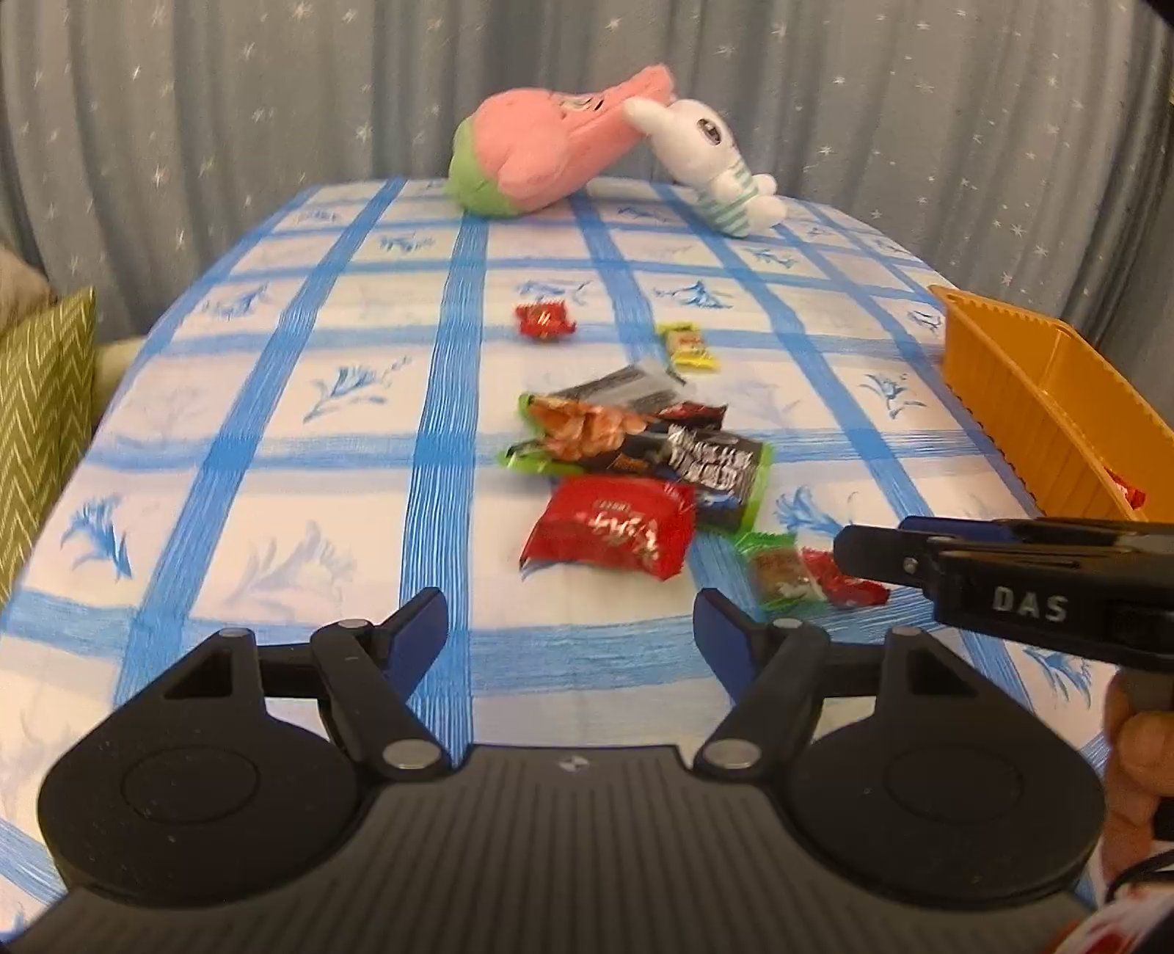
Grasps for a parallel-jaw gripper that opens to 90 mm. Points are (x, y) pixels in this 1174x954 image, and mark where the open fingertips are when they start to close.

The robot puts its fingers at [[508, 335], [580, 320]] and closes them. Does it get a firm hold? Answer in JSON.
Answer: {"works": true}

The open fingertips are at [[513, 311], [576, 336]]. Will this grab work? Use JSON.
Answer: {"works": false, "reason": "slips"}

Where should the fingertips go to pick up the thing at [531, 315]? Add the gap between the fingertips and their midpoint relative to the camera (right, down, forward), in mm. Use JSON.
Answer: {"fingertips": [[504, 325], [582, 321]], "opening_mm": 50, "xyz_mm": [-18, -90, 342]}

